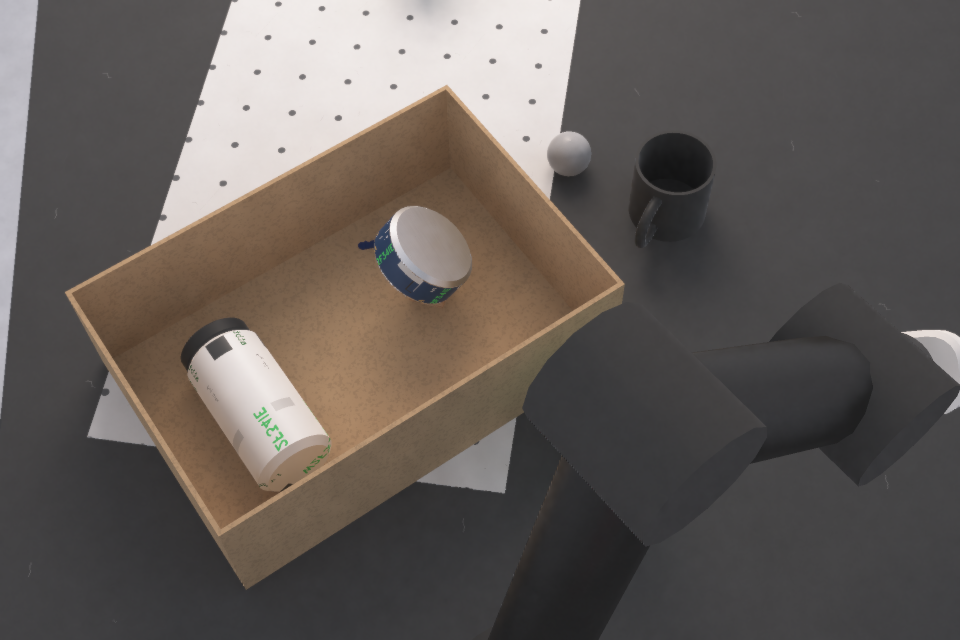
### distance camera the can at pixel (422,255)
About 112.8 cm

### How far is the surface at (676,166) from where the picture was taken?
About 126.0 cm

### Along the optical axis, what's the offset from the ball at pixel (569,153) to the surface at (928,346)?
About -38.4 cm

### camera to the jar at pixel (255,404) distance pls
About 108.4 cm

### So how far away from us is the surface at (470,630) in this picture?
About 106.1 cm

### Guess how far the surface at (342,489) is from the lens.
About 104.8 cm

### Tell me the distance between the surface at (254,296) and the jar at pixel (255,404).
About 16.4 cm

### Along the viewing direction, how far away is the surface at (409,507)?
About 111.5 cm

